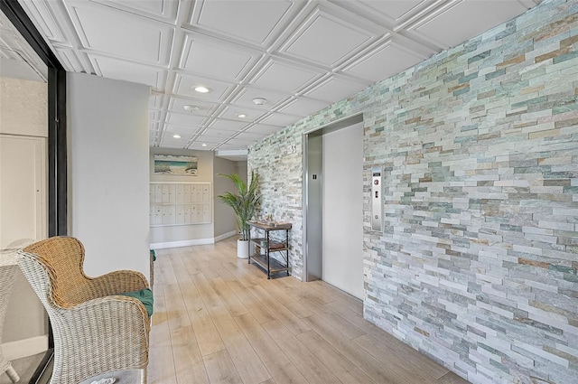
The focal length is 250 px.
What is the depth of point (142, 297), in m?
1.913
